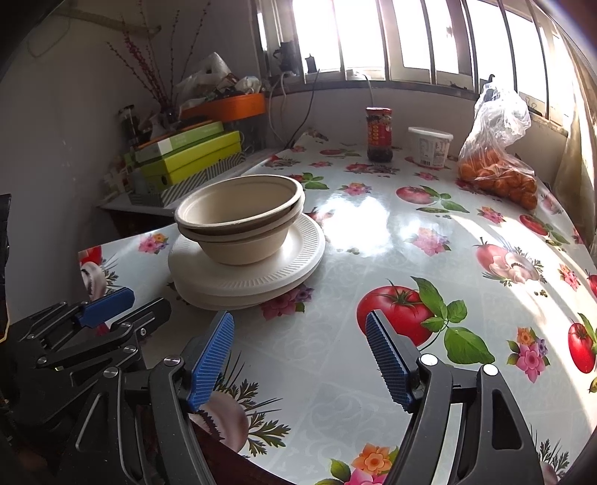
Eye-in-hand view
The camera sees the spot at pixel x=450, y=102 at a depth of 44.3 centimetres.
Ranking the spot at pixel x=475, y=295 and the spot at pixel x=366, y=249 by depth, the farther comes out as the spot at pixel x=366, y=249.
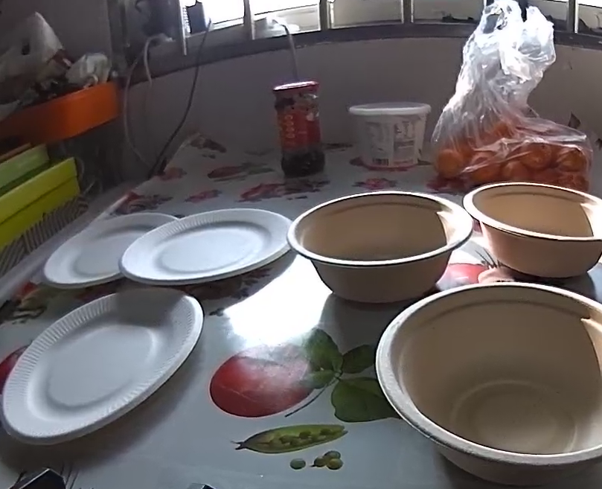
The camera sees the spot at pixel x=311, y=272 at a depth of 38.4 centimetres.
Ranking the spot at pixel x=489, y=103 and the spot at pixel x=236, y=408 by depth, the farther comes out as the spot at pixel x=489, y=103.
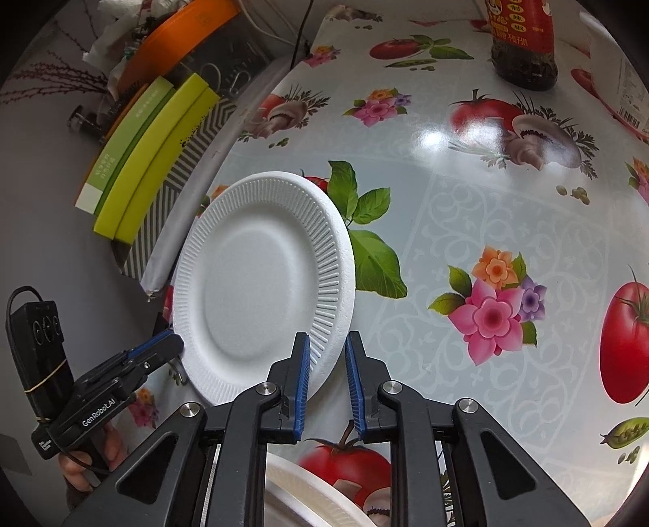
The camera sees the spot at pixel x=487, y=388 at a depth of 9.1 centimetres.
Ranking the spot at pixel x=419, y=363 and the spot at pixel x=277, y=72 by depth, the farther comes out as the spot at pixel x=277, y=72.
